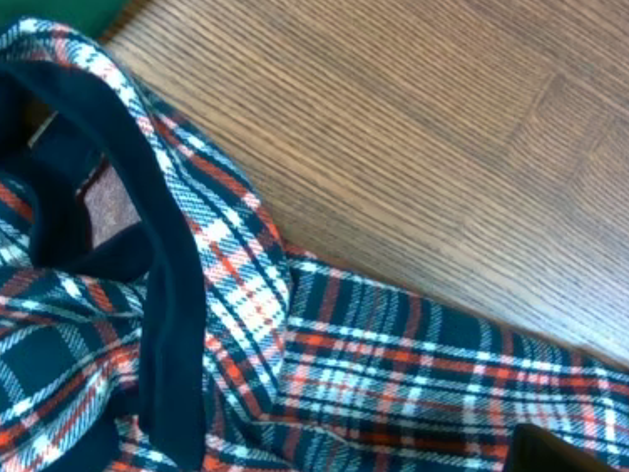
- If you measured from the camera, how much farther would the point at (x=313, y=148) be than the point at (x=106, y=342)?
a: 16.9 centimetres
b: 8.1 centimetres
c: 1.9 centimetres
d: 3.9 centimetres
- d: 3.9 centimetres
- If you measured from the camera, how much farther would the point at (x=296, y=327) be than the point at (x=24, y=178)?
a: 4.1 centimetres
b: 11.2 centimetres
c: 6.8 centimetres
- a: 4.1 centimetres
- How far are the point at (x=106, y=342) and the point at (x=24, y=178) from each other?
a: 3.3 centimetres
b: 4.7 centimetres
c: 6.6 centimetres
- c: 6.6 centimetres
- How far apart, point to point, are the point at (x=604, y=30) and the point at (x=305, y=278)?
a: 17.1 centimetres
b: 34.5 centimetres
- a: 17.1 centimetres
- Compute the depth difference, the point at (x=624, y=174) minus the point at (x=305, y=278).
a: 19.0 centimetres
b: 9.6 centimetres
c: 4.8 centimetres
- c: 4.8 centimetres
- What's the depth to the point at (x=604, y=30)?
a: 11.1 centimetres
b: 16.9 centimetres
c: 25.6 centimetres
d: 7.3 centimetres
- c: 25.6 centimetres
